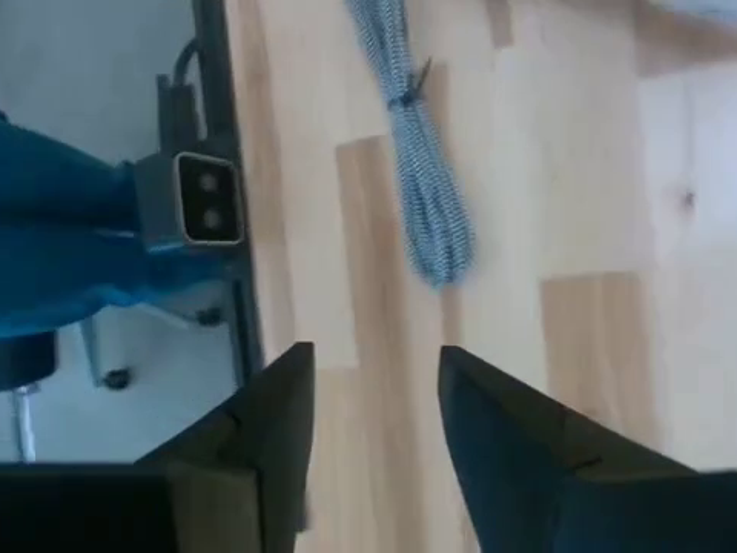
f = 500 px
Q: How far is the surface at column 409, row 304 located from the surface at column 441, row 275 (m)?
A: 0.024 metres
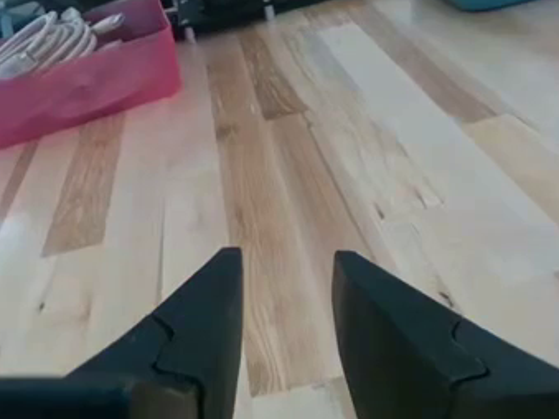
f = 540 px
Q: How far is the surface at column 213, row 78 located from the surface at column 446, row 233 (m)?
A: 0.330 metres
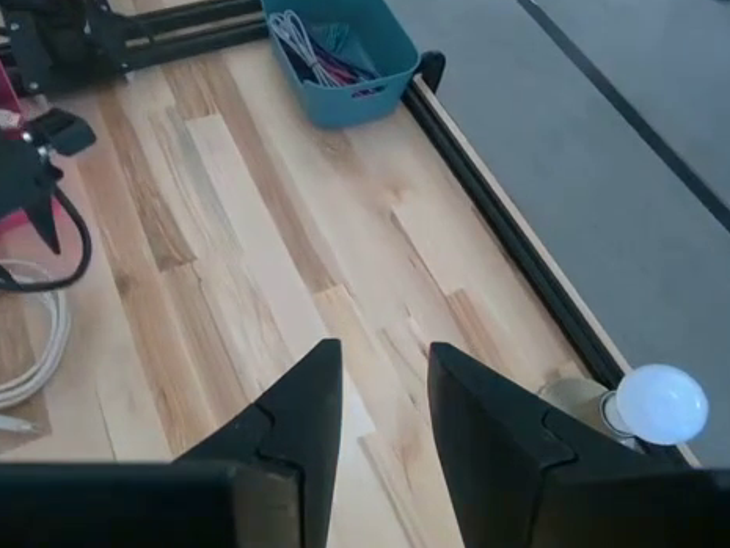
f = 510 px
Q: How far is the surface at column 708, row 449 located from the surface at column 206, row 219 (m)?
A: 1.554 metres
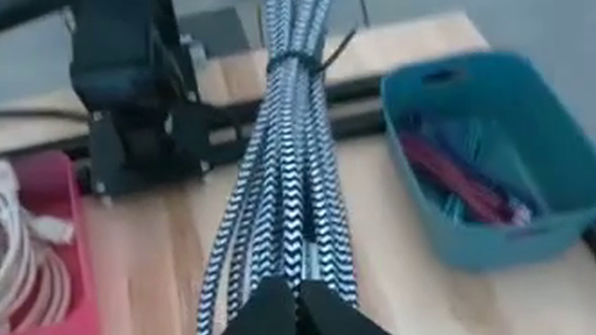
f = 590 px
Q: How far is the surface at column 222, row 71 located from the surface at column 373, row 137 (m)?
A: 0.210 metres
